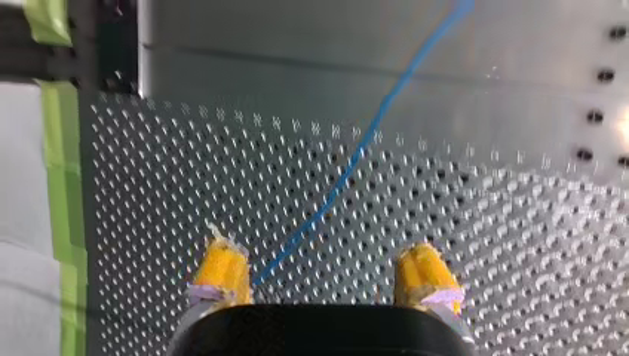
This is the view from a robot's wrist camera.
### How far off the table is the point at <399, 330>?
Its height is 322 mm.

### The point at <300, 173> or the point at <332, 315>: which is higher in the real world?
The point at <332, 315> is higher.

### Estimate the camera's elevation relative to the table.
The camera is at 401 mm.

